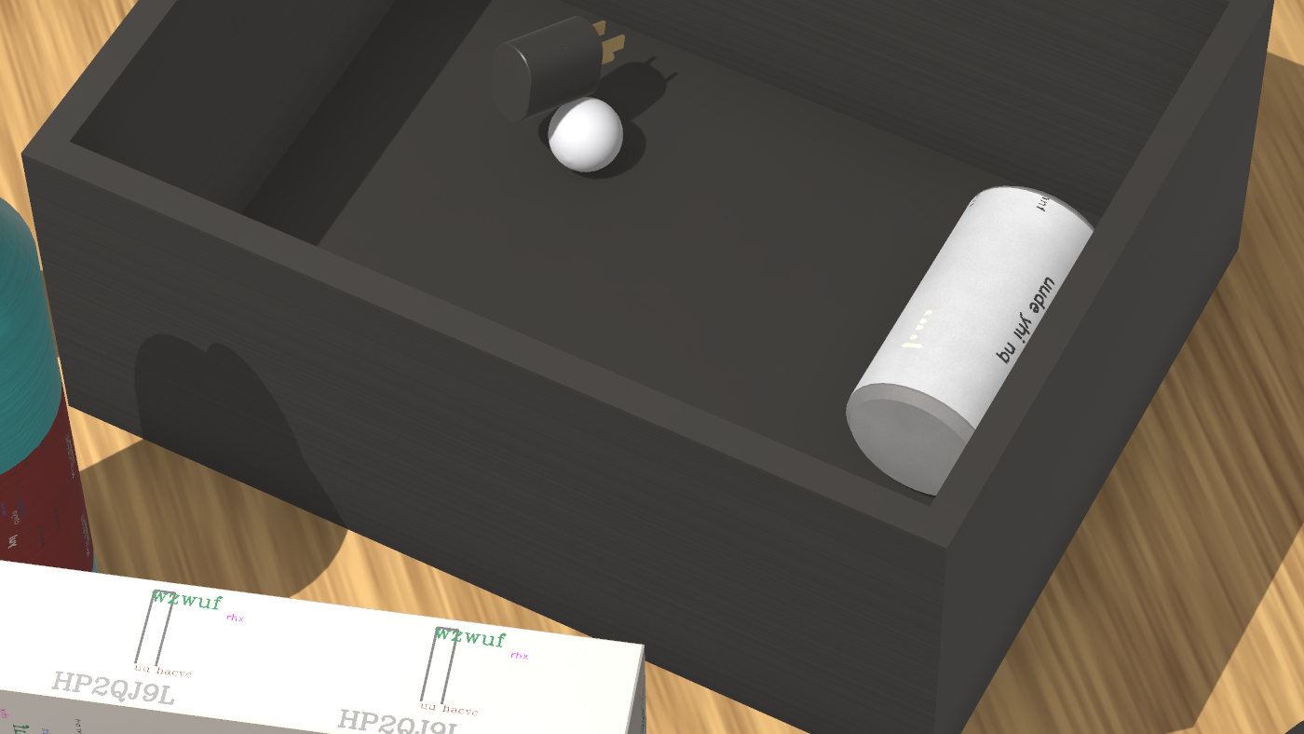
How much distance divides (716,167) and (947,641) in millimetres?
328

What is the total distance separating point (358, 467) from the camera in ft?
6.332

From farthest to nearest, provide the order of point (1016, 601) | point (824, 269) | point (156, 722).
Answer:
point (824, 269), point (1016, 601), point (156, 722)

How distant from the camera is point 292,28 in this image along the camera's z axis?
203.8 cm

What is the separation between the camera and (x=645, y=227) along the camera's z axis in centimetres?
205.9

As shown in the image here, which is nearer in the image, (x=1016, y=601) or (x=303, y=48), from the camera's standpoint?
(x=1016, y=601)

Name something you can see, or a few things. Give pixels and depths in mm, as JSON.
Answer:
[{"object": "can", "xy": [963, 333], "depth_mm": 1943}]

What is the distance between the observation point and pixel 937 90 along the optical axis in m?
2.049

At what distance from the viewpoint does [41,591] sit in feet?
5.599

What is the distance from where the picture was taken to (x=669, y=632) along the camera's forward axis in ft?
6.258

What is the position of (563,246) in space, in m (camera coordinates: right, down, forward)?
(-0.038, -0.051, 2.054)

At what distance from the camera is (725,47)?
2099 millimetres

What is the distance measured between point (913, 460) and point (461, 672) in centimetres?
33.0

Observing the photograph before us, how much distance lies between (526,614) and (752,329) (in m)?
0.168

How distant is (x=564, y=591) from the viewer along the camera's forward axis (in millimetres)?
1924

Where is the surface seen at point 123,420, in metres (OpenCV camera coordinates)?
(-0.219, 0.022, 1.997)

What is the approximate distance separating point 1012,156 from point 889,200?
2.22 inches

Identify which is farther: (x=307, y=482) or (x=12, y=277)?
(x=307, y=482)
